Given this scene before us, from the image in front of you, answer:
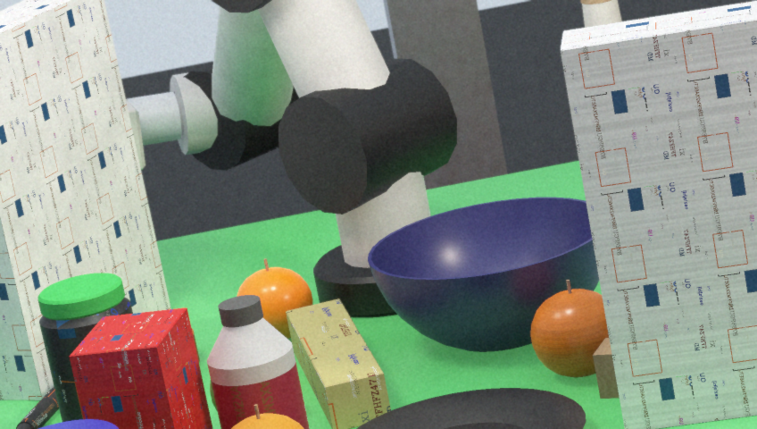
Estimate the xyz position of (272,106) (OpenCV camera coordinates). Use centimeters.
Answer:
(-9.9, -10.1, 255.4)

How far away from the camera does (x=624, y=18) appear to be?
6.102 m

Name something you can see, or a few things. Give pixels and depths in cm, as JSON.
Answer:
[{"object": "box", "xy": [337, 365], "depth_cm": 201.6}]

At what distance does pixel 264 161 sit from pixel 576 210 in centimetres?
334.0

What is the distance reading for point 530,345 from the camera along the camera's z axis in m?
2.090

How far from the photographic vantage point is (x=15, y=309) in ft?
7.083

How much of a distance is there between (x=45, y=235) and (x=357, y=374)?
0.336m

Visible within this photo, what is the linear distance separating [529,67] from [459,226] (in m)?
3.649

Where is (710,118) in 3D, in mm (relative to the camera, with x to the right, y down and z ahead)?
(220, -64, 1808)

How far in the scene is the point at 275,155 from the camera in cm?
550.8

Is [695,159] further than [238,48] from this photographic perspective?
No

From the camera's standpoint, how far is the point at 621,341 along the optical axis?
1860 mm

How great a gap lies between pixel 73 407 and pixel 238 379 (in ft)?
0.542

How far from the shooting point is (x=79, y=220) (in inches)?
87.70

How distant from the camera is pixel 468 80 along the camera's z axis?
12.577ft

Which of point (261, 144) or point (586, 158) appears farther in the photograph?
point (261, 144)

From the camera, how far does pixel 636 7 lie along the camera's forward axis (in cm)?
618.3
